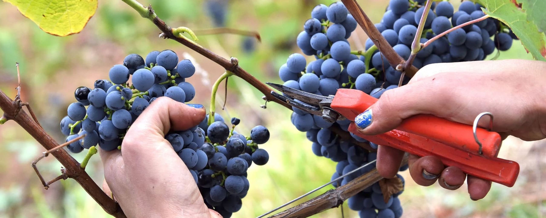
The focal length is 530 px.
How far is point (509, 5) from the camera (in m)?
0.380
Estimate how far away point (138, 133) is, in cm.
33.3
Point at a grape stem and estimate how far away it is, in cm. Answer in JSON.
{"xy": [452, 29], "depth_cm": 38.9}
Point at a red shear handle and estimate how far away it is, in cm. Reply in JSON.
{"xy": [447, 155], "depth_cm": 37.9}
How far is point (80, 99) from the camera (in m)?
0.346
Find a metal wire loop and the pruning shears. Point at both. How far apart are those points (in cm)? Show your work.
Metal wire loop: at (476, 127), depth ~ 33.5 cm
Pruning shears: at (415, 133), depth ~ 36.2 cm
Gap across the image ~ 3.2 cm
Depth gap = 36.2 - 33.5 = 2.7 cm
Distance = sqrt(gap across the image**2 + depth gap**2) = sqrt(3.2**2 + 2.7**2) = 4.2 cm
